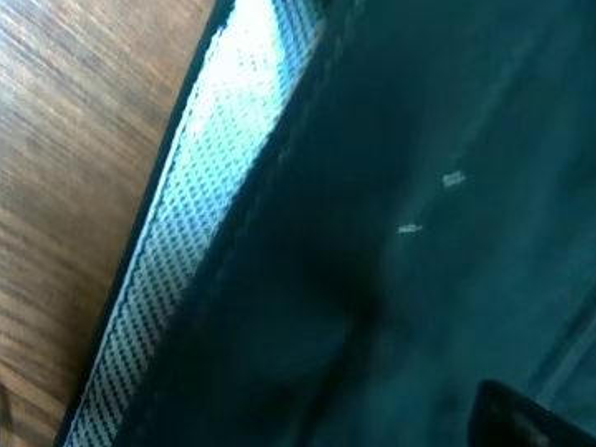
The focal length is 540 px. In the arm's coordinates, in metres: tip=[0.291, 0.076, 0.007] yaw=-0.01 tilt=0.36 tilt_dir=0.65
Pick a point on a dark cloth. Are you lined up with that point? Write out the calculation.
Dark cloth: at (495, 224)
Where the gripper would land: (211, 366)
Gap right in the image: about 0.065 m
Gap up in the image: about 0.027 m
Image right, in the arm's axes = (cos(yaw), sin(yaw)) = (cos(-0.01), sin(-0.01)) = (1.000, -0.010)
Image up, in the arm's axes = (-sin(yaw), cos(yaw)) = (0.010, 1.000)
Move = gap right * image right + gap up * image up = 0.065 * (1.000, -0.010) + 0.027 * (0.010, 1.000) = (0.065, 0.026) m
New position = tip + move = (0.291, 0.076) + (0.065, 0.026) = (0.356, 0.102) m
Length of the move = sqrt(0.065^2 + 0.026^2) = 0.070 m
Lined up (within 0.02 m)? 0.070 >= 0.02, so no
